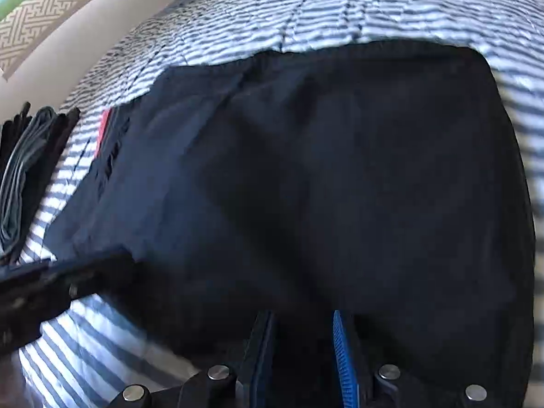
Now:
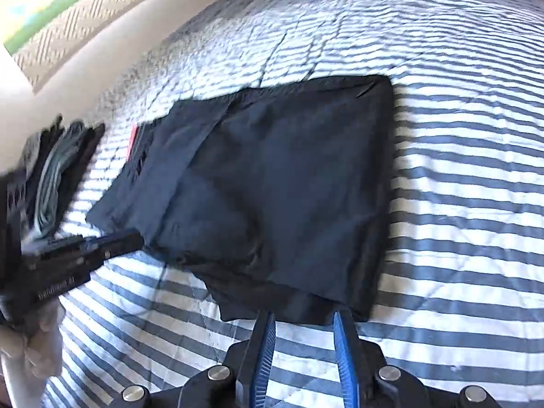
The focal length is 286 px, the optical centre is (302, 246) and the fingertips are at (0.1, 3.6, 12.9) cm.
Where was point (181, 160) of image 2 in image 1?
[169, 155]
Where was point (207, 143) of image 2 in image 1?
[209, 129]
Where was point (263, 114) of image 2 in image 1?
[298, 88]
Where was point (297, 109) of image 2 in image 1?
[354, 84]
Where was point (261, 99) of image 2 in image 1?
[292, 66]
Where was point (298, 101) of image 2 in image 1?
[354, 72]
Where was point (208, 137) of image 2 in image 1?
[211, 121]
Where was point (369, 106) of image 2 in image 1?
[476, 91]
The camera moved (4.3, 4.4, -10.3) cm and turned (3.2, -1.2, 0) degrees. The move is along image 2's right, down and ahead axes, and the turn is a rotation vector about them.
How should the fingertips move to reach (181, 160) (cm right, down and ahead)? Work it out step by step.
Match in image 1: (169, 155)
Lens distortion: too large to triangulate
Depth ≈ 28.2 cm
Right of the camera ≈ -13.3 cm
Down from the camera ≈ -9.4 cm
Offset = (right, down, depth) - fingertips = (-13.3, -9.4, 28.2) - (0.1, 3.6, 12.9) = (-13.4, -13.0, 15.3) cm
Is that point where the fingertips would close? no
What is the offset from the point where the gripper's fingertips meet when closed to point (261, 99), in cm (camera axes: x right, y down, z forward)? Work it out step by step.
Match in image 1: (292, 66)
Lens distortion: too large to triangulate
Depth ≈ 29.0 cm
Right of the camera ≈ -4.7 cm
Down from the camera ≈ -16.7 cm
Offset = (right, down, depth) - fingertips = (-4.7, -16.7, 29.0) - (0.1, 3.6, 12.9) = (-4.8, -20.3, 16.1) cm
Is that point where the fingertips would close? no
